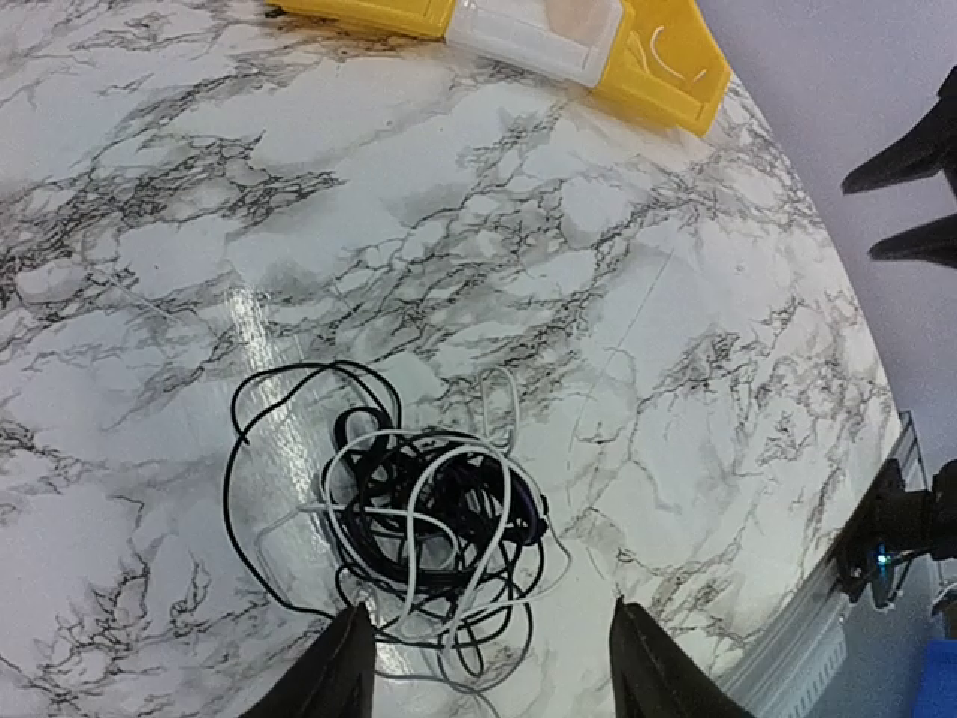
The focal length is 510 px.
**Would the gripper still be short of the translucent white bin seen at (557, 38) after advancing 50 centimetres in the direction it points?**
No

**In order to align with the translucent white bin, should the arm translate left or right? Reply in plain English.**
To line up with the translucent white bin, the gripper must shift right.

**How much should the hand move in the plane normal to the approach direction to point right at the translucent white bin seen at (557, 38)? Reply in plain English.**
The sideways and vertical offset from the gripper's axis to the translucent white bin seen at (557, 38) is 4.7 centimetres to the right and 17.3 centimetres up.

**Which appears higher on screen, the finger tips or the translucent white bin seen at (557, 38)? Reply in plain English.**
In the camera image, the translucent white bin seen at (557, 38) appears higher than the finger tips.

